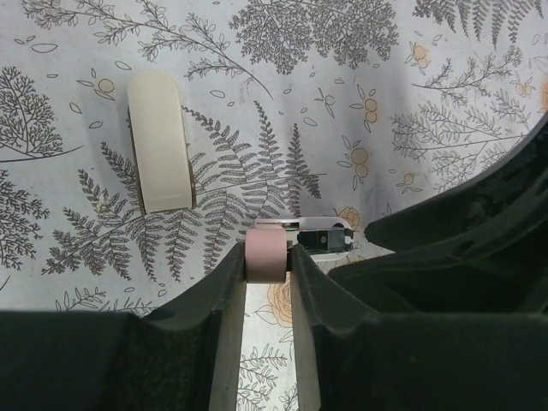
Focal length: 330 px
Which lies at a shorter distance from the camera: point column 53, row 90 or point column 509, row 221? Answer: Point column 509, row 221
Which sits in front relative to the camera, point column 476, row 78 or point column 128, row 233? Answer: Point column 128, row 233
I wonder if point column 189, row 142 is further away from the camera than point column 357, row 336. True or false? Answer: True
